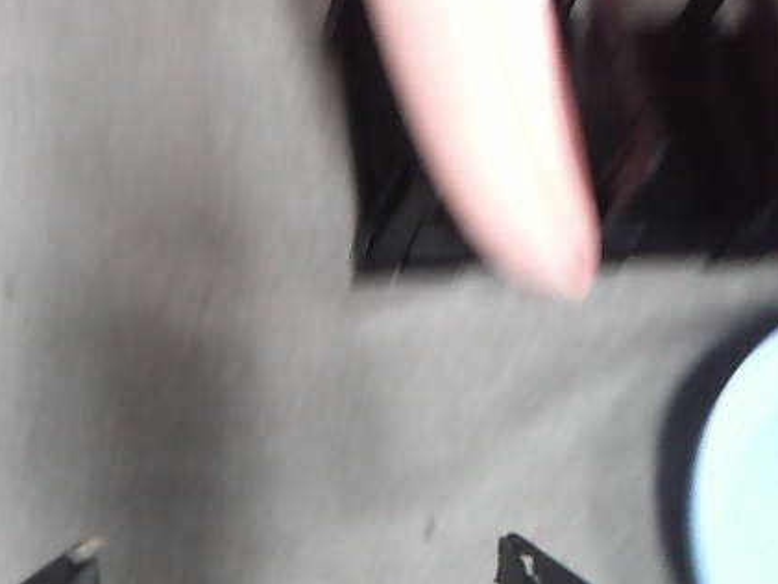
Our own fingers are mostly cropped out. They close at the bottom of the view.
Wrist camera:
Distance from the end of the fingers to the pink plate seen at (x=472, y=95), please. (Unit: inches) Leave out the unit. 5.8
